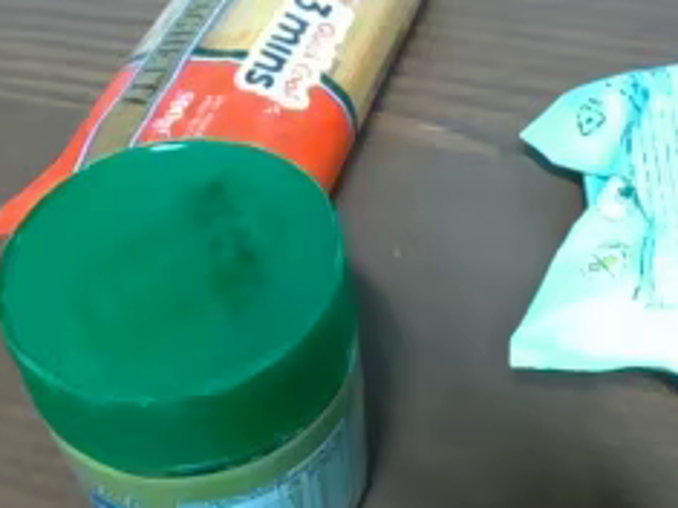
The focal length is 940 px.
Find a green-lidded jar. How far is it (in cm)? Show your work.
Pixel: (174, 275)
Edge pixels: (32, 395), (356, 339)
Size in pixels = √((356 − 32)² + (395 − 339)²) = 329 px
Real size ≈ 5.9 cm
Distance from the camera = focal length × real size ÷ size in pixels = 940 × 5.9 ÷ 329 = 16.9 cm
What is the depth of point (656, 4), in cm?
35.4
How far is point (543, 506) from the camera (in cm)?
22.8
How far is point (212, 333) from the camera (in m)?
0.16
